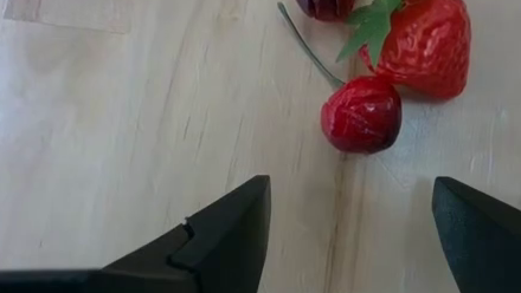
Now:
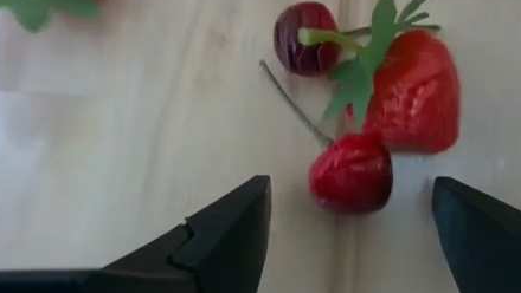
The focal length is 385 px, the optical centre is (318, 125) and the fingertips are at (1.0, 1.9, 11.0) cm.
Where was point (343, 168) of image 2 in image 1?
[354, 105]
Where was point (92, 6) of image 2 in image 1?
out of view
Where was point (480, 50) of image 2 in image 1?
[491, 4]
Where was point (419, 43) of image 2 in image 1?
out of view
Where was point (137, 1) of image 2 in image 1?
out of view
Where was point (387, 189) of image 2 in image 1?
[395, 131]
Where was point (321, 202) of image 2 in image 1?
[331, 139]
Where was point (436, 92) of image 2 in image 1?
[449, 34]
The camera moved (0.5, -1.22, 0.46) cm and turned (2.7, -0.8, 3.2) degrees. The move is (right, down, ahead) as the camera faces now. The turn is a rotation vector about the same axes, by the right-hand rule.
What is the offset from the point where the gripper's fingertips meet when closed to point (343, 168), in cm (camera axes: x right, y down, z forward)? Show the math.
Match in image 1: (354, 105)
Lens distortion: small
Corrected for the turn = (354, 105) rotated by (-2.7, 0.8, -3.2) degrees = (359, 121)
Disparity in y = 121 - 168 = -47 px
Pixels from centre = 121 - 125 = -4 px
Depth = (focal length * move down - pixels from centre * move ahead) / disparity = (385 * (-1.22) - (-4) * 0.46) / (-47) = (-469.7 - (-1.84)) / (-47) = -467.86 / (-47) = 10.0 cm
Right of the camera = (x - centre x) * depth / focal length = (343 - 318) * 10.0 / 385 = 0.6 cm
Down from the camera = (y - centre y) * depth / focal length = (168 - 125) * 10.0 / 385 = 1.1 cm
From the fingertips = (right, down, depth) - fingertips = (0.6, 1.1, 10.0) - (1.0, 1.9, 11.0) = (-0.4, -0.8, -1.0) cm
Between the fingers? maybe
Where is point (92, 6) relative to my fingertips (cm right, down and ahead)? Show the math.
Match in image 1: out of view, so can't triangulate
Estimated depth: about 12.1 cm
Right of the camera = (x - centre x) * depth / focal length = (92 - 318) * 12.1 / 385 = -7.1 cm
Down from the camera = (y - centre y) * depth / focal length = (6 - 125) * 12.1 / 385 = -3.7 cm
From the fingertips = (right, down, depth) - fingertips = (-7.1, -3.7, 12.1) - (1.0, 1.9, 11.0) = (-8.1, -5.6, 1.1) cm
Between the fingers? no
